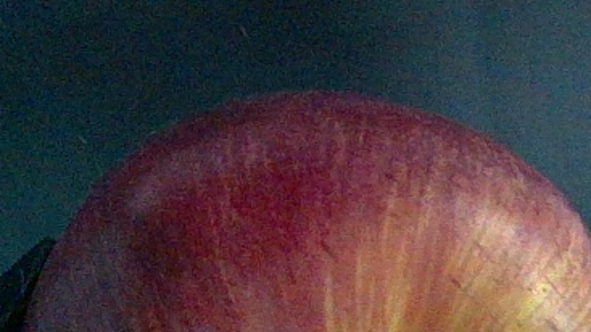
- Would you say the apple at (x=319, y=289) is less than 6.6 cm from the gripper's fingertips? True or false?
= true
